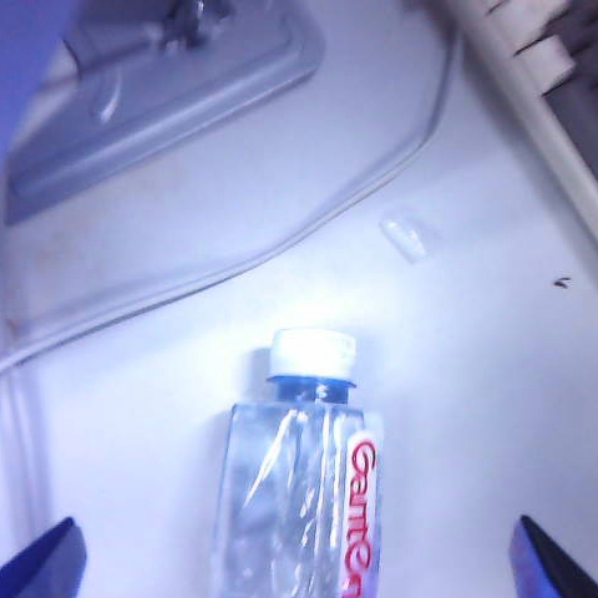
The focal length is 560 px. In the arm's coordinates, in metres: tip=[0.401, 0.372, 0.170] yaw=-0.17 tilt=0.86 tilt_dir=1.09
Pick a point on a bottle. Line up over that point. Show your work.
Bottle: at (300, 486)
Where the gripper would land: (227, 480)
Gap right in the picture ~ 0.022 m
Gap up in the picture ~ -0.001 m
Picture right, in the arm's axes = (cos(yaw), sin(yaw)) = (cos(-0.17), sin(-0.17)) = (0.986, -0.169)
Picture up, in the arm's axes = (-sin(yaw), cos(yaw)) = (0.169, 0.986)
Move = gap right * picture right + gap up * picture up = 0.022 * (0.986, -0.169) + (-0.001) * (0.169, 0.986) = (0.022, -0.005) m
New position = tip + move = (0.401, 0.372) + (0.022, -0.005) = (0.423, 0.367) m
Distance to move = sqrt(0.022**2 + (-0.005)**2) = 0.023 m
Lined up already (within 0.02 m)? 0.023 >= 0.02, so no
